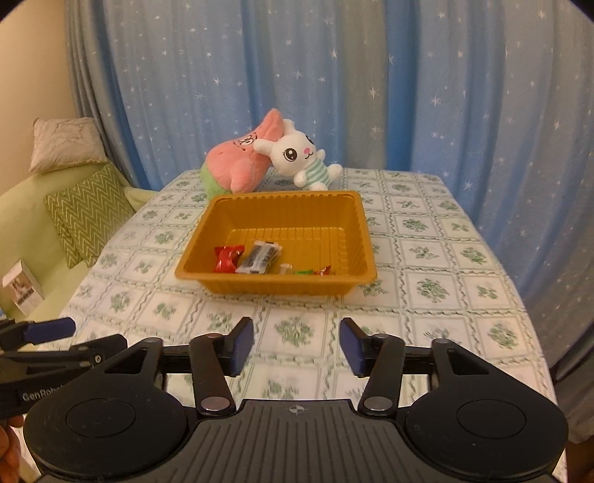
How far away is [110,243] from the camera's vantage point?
0.527 metres

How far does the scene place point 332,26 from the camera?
22.95 inches

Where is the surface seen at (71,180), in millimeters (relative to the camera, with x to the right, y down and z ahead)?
(-1072, -367, 964)

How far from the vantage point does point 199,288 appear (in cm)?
42.0

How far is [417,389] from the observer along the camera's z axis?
0.260m

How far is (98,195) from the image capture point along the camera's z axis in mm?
1025

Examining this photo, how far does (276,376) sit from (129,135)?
1415 millimetres

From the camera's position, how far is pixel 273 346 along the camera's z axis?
0.334 m

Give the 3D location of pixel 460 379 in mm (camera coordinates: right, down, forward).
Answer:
(44, 33, 60)

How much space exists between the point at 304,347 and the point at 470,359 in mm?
276

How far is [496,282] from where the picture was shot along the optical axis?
379 millimetres

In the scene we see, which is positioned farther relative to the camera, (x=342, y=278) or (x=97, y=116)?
(x=97, y=116)

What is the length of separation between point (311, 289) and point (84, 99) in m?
1.657

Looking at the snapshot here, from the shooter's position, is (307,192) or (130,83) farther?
(130,83)

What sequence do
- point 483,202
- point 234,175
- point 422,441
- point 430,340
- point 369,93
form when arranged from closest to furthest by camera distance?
point 422,441 → point 430,340 → point 234,175 → point 369,93 → point 483,202

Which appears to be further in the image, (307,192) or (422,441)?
(307,192)

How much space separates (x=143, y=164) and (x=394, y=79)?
1230 mm

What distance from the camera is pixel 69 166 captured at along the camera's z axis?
3.128 feet

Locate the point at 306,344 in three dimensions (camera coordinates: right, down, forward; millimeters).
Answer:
(13, 108, 333)

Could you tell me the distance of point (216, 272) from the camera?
41.5 cm

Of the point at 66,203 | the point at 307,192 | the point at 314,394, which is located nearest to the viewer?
the point at 314,394

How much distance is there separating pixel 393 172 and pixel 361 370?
738 mm

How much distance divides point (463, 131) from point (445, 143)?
6.9 cm
